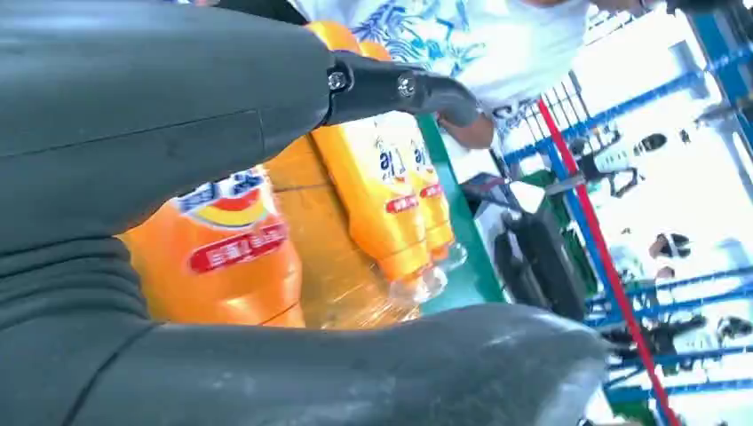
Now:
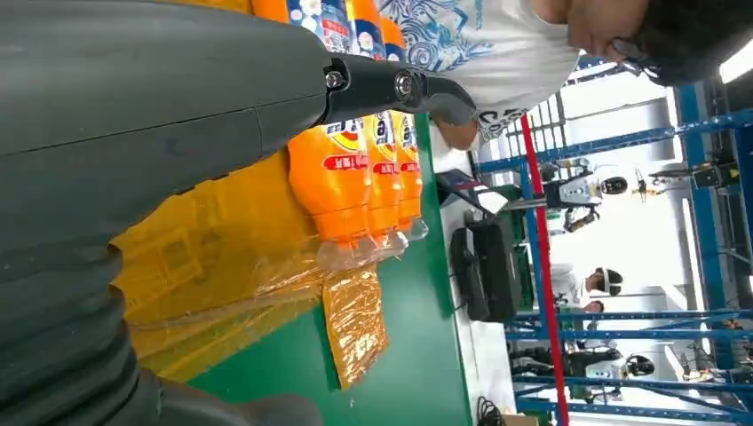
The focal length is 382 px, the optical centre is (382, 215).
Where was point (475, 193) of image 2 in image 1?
[509, 191]
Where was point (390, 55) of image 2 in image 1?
hidden
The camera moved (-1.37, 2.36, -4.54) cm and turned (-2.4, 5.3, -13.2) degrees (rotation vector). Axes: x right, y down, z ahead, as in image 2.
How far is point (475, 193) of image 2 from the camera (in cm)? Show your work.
In image 1: (509, 191)
Lens distortion: small
Corrected for the turn = (509, 191) rotated by (2.4, -5.3, 13.2) degrees = (475, 201)
Disparity in y = 201 − 193 = 8 px, too small to triangulate
Depth ≈ 82.3 cm
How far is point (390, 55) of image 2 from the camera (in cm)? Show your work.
In image 1: hidden, so can't triangulate
Depth ≈ 46.7 cm
